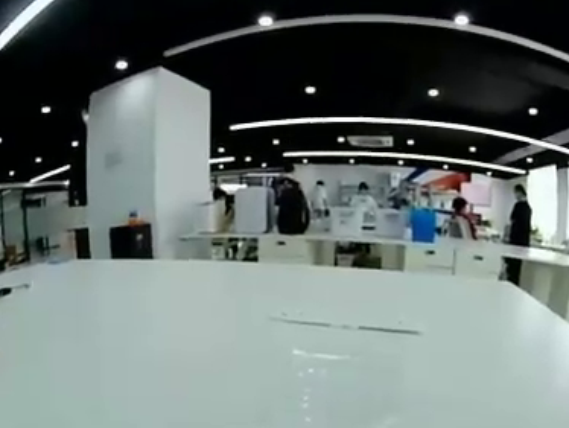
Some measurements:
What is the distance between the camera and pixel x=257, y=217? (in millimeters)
2671 mm
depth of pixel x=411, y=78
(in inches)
146.0 in
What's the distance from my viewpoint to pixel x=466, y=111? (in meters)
4.441 m
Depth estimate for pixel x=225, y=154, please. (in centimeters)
624.6 cm
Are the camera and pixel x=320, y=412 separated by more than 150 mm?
yes
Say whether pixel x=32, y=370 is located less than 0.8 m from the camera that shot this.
yes
